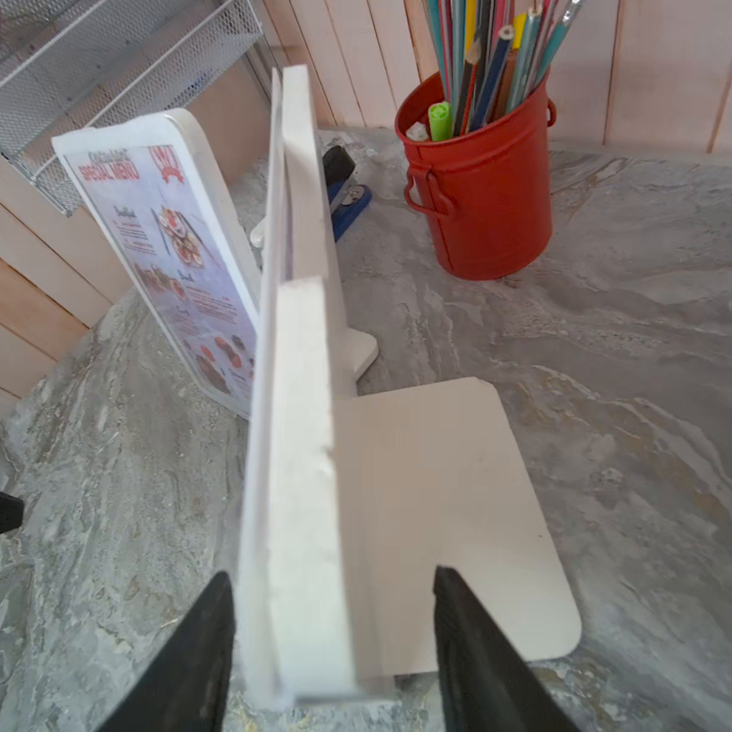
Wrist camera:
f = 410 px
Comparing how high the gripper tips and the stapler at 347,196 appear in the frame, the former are lower.
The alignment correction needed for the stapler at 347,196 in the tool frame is 1 cm to the right and 4 cm up.
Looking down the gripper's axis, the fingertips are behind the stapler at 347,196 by 41 cm.
